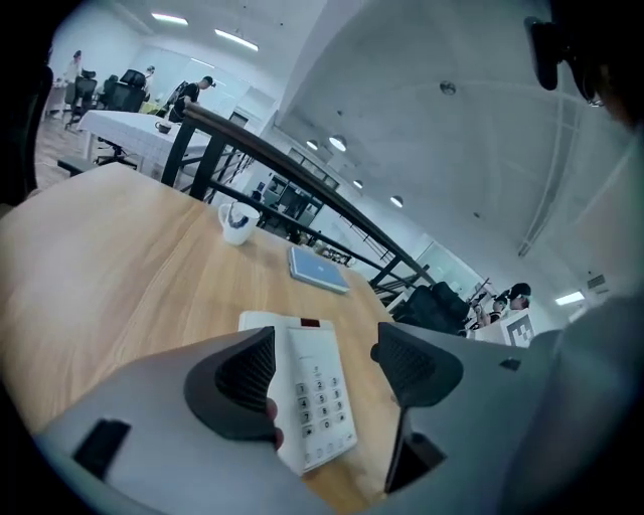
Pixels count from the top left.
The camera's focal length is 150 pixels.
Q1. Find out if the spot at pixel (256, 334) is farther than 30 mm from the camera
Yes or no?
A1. Yes

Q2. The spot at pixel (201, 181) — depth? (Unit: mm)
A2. 476 mm

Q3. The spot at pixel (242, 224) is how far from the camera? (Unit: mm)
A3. 333 mm

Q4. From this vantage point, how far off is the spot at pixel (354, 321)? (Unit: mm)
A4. 440 mm

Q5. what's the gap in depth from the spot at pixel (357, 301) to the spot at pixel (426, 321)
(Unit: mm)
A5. 437 mm

